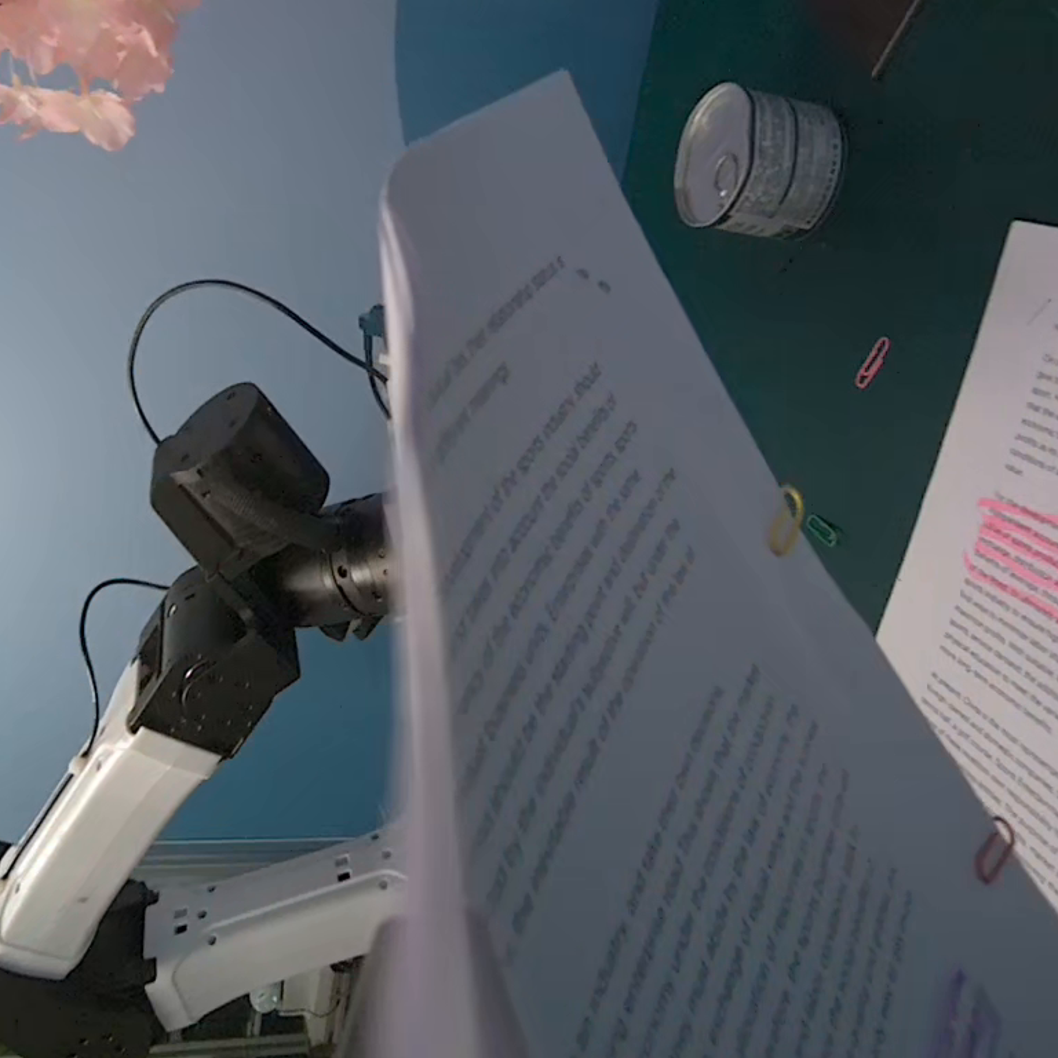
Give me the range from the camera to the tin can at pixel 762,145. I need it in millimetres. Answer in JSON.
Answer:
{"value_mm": 507}
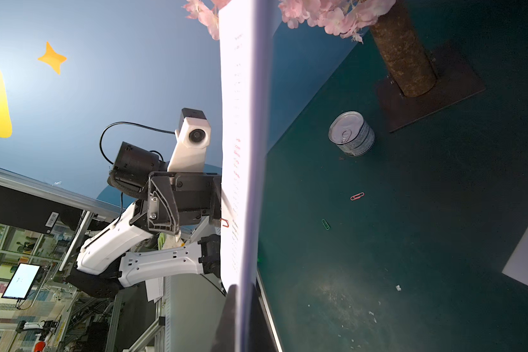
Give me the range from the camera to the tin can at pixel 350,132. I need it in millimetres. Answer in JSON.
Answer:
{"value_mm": 466}
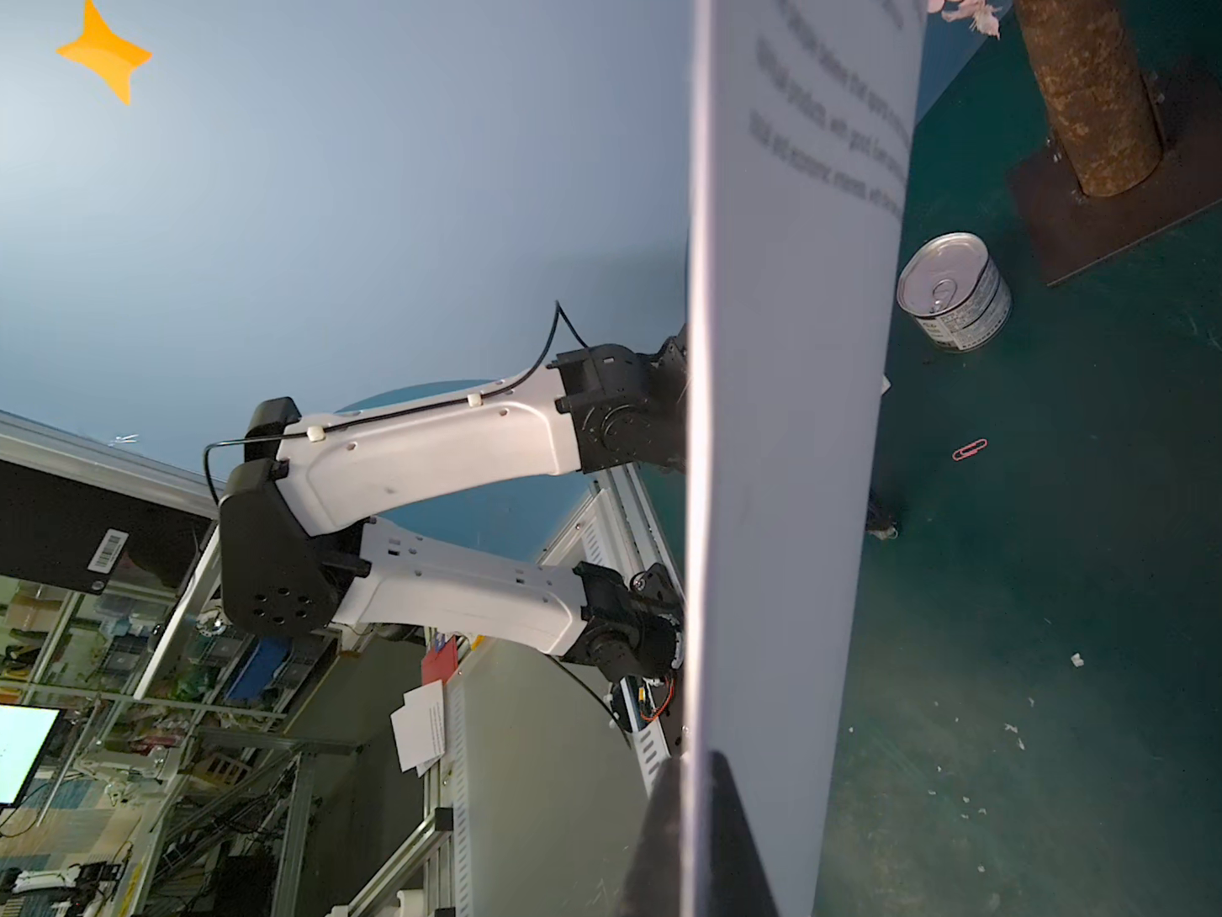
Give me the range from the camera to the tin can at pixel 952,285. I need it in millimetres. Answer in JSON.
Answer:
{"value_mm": 481}
